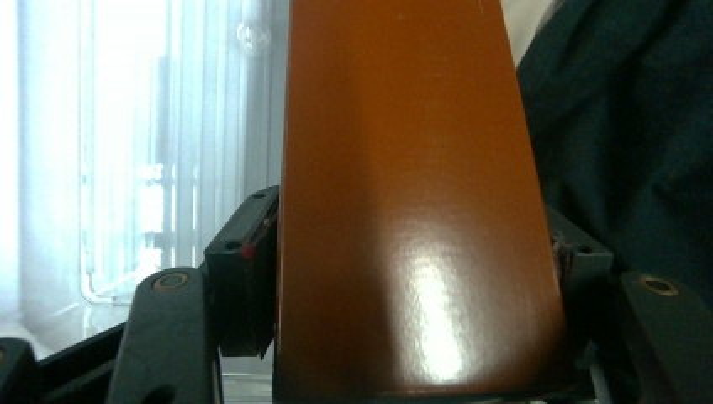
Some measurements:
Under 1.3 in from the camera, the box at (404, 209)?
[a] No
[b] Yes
a
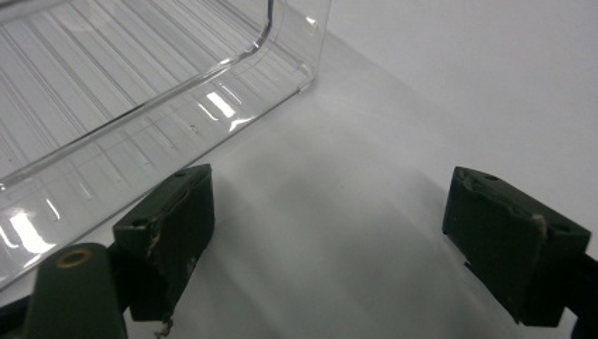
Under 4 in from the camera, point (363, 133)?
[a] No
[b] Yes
a
